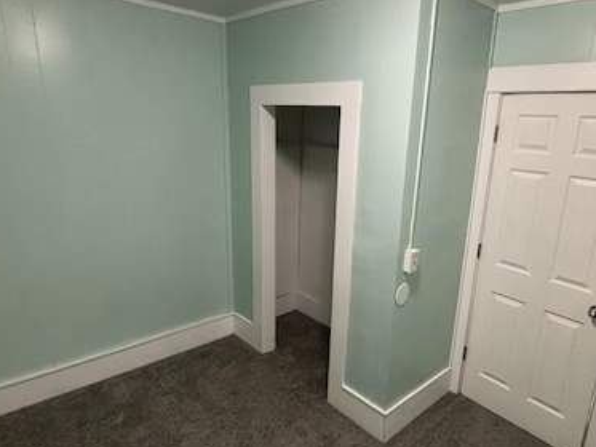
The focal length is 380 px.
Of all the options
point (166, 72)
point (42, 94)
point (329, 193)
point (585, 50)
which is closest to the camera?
point (585, 50)

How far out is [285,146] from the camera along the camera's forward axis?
3.30 meters

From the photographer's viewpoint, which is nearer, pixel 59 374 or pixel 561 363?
pixel 561 363

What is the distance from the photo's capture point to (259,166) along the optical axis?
2.58 metres

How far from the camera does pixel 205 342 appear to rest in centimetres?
301

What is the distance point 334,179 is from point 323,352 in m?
1.37

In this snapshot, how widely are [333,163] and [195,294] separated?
149cm

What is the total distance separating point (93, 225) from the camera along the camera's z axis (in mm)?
2371

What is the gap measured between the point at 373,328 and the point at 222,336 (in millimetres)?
1505

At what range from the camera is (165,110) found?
8.19 ft

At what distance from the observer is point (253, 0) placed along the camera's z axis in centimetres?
220

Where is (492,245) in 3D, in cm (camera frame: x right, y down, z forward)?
(115, 13, 218)

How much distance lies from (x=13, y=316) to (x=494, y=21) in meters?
3.07

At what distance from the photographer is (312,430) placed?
2150mm

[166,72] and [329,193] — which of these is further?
[329,193]

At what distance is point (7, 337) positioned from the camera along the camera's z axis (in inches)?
86.2

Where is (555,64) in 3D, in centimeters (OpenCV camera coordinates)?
(126, -77, 180)

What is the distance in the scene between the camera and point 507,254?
213 centimetres

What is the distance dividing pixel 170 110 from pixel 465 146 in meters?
1.83

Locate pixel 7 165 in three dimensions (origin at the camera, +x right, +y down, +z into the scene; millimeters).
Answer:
(-1488, -300, 2046)

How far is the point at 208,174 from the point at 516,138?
1.99m

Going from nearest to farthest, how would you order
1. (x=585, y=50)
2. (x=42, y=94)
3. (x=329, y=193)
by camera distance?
(x=585, y=50), (x=42, y=94), (x=329, y=193)

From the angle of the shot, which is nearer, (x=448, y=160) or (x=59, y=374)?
(x=448, y=160)
